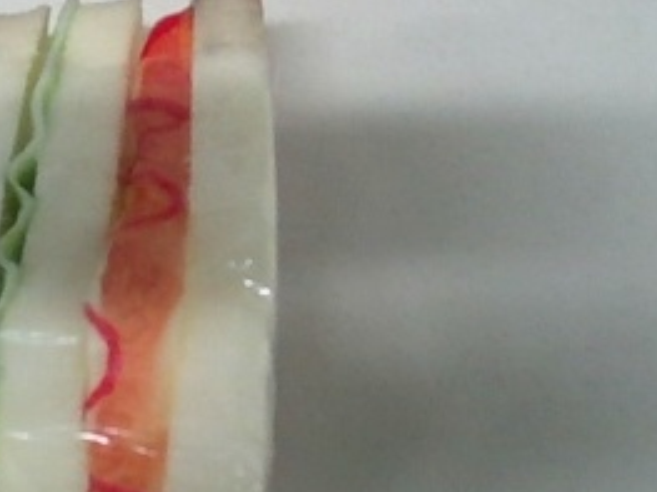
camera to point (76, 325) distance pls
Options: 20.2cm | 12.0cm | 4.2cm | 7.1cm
12.0cm
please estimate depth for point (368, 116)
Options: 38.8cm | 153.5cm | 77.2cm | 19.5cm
19.5cm
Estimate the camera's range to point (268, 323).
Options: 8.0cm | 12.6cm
12.6cm
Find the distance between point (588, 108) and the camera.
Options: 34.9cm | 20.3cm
20.3cm
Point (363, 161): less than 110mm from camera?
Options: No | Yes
No
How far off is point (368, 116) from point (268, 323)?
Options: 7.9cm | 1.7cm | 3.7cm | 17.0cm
7.9cm
